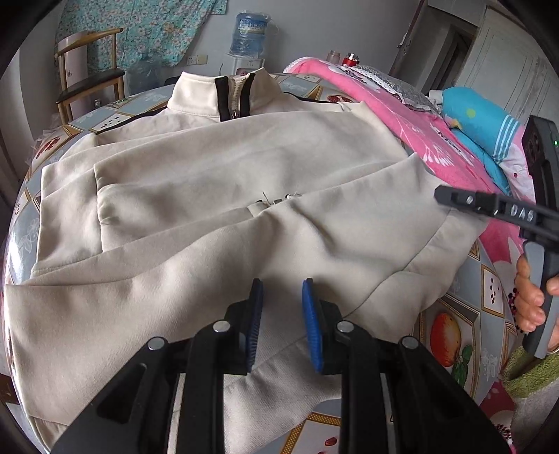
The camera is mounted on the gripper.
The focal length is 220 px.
Question: How long would a straight line from the black-trimmed zip collar at (230,94) to the cream jacket at (244,174) be? Report lengths in cm.
Answer: 13.7cm

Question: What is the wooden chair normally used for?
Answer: It is used for sitting on.

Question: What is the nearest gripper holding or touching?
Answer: Its two fingers are over the beige garment, but they don't appear to be gripping anything.

Question: Which of the black-trimmed zip collar at (230,94) and the spot at (285,195) is the camera farther from?
Answer: the black-trimmed zip collar at (230,94)

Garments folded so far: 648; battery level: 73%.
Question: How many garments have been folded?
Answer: 648 garments

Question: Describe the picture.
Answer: A beige zip-collared garment is spread on a table with a fruit-patterned cover, with black gripper fingers in front, another gripper held by a hand at the right, and a chair, a water bottle and pink fabric behind.

